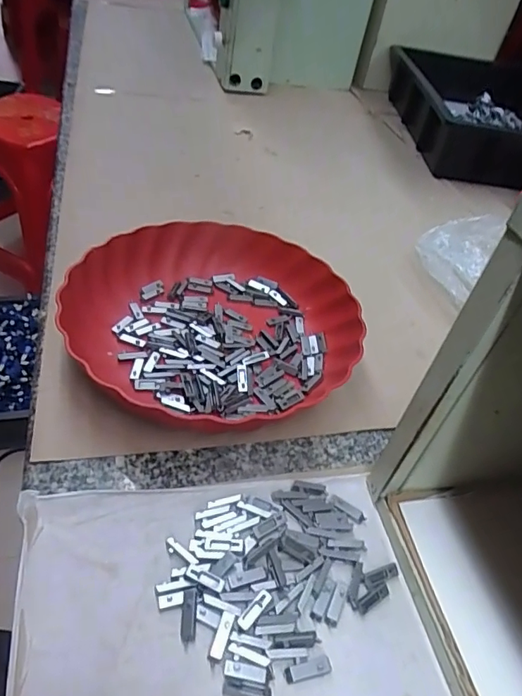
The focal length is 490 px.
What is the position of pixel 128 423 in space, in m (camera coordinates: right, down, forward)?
(-0.099, 0.057, 0.364)

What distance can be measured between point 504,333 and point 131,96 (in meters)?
0.875

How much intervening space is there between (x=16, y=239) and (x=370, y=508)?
1.660 meters

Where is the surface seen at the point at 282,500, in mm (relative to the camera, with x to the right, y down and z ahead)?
(15, 104, 332)

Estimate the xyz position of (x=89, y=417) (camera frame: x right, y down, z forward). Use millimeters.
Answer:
(-129, 52, 365)

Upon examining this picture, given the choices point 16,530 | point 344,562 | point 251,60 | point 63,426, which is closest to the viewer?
point 344,562

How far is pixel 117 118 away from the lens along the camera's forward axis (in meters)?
1.010

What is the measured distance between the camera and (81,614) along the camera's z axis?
27.4 cm

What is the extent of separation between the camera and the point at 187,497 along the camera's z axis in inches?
12.97

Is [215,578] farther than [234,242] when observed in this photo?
No

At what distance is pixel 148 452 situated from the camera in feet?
1.151

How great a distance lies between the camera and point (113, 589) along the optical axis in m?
0.285

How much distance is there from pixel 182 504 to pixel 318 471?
0.101m

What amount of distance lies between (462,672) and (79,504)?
24.5 cm

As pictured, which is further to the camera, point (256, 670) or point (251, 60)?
point (251, 60)

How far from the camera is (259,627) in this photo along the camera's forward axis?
27.6cm

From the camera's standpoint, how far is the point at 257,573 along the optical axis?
297mm

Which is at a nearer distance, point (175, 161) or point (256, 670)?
point (256, 670)

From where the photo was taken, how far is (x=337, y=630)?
11.25 inches

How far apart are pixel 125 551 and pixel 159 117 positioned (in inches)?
34.85

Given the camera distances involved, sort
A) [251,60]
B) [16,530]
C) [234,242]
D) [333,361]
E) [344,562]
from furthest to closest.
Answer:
[16,530]
[251,60]
[234,242]
[333,361]
[344,562]

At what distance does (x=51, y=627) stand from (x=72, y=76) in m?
0.916

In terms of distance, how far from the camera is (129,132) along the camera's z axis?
107.9cm
